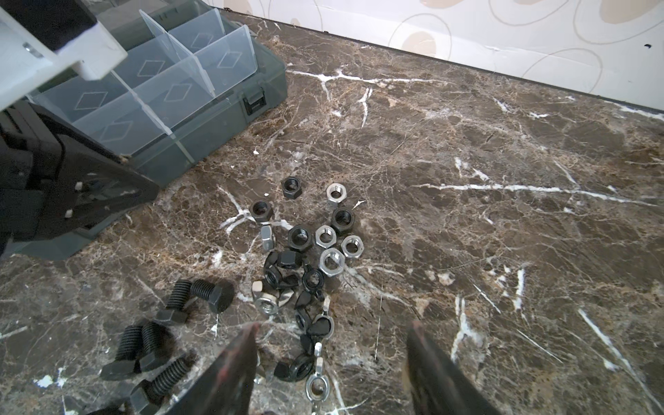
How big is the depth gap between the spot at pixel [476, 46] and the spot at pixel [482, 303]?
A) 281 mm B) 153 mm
B
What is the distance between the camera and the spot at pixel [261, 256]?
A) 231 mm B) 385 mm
A
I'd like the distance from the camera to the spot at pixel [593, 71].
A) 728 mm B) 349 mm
B
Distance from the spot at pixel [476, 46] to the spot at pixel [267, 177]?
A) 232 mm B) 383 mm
B
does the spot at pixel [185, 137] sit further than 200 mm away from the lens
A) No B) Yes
B
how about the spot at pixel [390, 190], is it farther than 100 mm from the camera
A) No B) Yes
B
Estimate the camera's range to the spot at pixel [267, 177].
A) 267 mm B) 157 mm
A
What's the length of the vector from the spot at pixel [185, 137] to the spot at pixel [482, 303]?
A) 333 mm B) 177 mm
A
